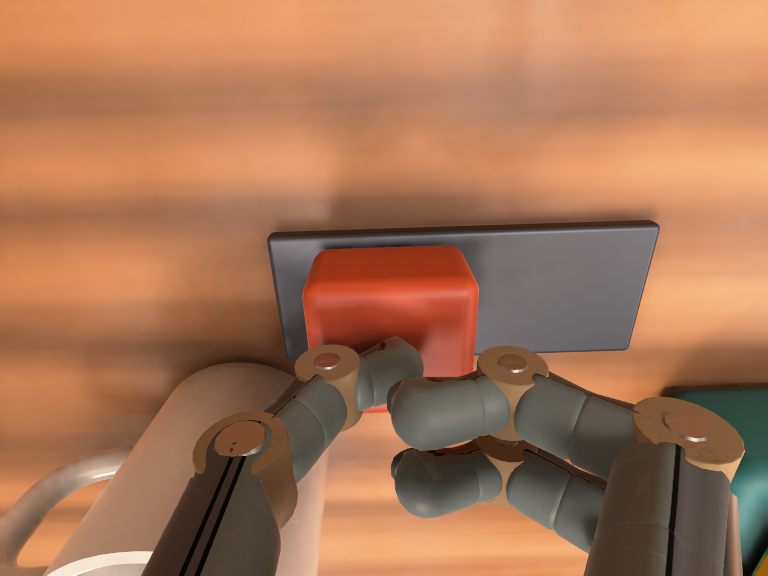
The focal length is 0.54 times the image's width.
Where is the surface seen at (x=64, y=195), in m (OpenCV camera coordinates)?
(-0.104, -0.030, 0.138)

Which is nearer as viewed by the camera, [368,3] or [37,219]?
[368,3]

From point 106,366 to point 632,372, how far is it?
211 millimetres

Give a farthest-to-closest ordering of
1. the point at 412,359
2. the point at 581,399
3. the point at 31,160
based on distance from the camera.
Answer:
the point at 31,160
the point at 412,359
the point at 581,399

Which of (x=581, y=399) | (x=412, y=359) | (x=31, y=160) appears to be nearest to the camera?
(x=581, y=399)

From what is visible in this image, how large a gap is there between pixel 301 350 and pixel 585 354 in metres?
0.11

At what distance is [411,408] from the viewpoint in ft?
0.25

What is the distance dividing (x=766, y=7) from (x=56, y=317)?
0.25 meters

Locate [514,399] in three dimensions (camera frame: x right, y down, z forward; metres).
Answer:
(0.024, 0.021, 0.079)

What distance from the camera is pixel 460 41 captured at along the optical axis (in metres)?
0.12

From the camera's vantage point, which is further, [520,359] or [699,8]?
[699,8]

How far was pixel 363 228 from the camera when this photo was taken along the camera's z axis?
0.14m

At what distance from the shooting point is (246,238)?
14.5 cm

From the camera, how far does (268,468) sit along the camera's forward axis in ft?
0.24

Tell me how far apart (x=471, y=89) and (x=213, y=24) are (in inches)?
2.96

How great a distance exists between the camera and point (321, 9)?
117 millimetres

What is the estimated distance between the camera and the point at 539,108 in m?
0.13

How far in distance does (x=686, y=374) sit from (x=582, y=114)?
0.384ft

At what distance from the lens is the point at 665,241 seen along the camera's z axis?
0.15 m

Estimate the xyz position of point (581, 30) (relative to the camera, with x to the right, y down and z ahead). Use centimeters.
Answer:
(5.6, -7.3, 12.0)

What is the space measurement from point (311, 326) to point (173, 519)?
5.7 centimetres

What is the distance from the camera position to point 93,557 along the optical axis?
0.315 ft

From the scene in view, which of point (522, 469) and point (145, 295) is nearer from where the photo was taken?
point (522, 469)
